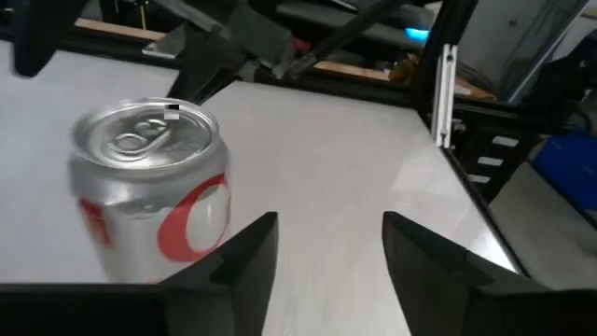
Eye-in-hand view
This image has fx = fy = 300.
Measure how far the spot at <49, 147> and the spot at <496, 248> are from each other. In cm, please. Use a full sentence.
The distance separating the spot at <49, 147> and the spot at <496, 248> is roughly 44.1 cm.
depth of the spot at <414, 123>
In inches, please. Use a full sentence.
The estimated depth of the spot at <414, 123> from the camera is 18.9 in.
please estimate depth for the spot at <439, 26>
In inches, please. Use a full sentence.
Relative to the camera, the spot at <439, 26> sits at a depth of 17.7 in.
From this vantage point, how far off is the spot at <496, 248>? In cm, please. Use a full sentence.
From the viewpoint of this photo, the spot at <496, 248> is 28.7 cm away.
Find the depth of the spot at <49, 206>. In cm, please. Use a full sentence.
The depth of the spot at <49, 206> is 23.5 cm.
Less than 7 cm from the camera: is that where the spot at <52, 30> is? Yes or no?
no
